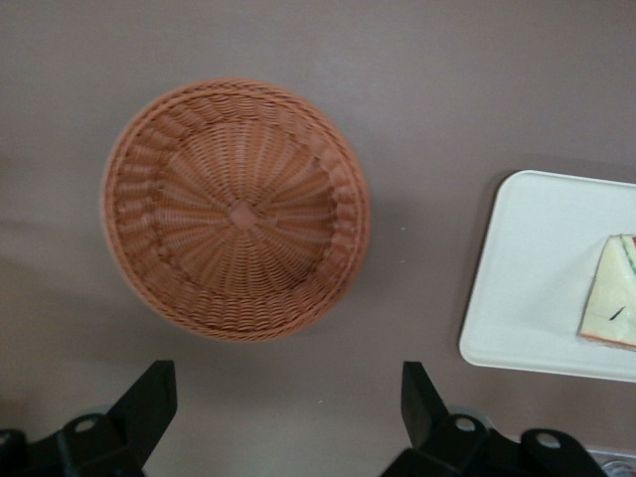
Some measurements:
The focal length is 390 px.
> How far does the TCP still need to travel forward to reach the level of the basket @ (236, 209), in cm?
31.3 centimeters
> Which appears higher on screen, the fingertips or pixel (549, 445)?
The fingertips
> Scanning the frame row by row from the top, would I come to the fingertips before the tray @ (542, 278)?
No
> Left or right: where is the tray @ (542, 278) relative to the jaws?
Right
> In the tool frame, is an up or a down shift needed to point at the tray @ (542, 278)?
Down
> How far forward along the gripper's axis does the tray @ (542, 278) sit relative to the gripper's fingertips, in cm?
33.0 centimeters
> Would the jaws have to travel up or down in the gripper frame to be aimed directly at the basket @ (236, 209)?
Up
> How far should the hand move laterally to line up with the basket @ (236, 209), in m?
0.088 meters left
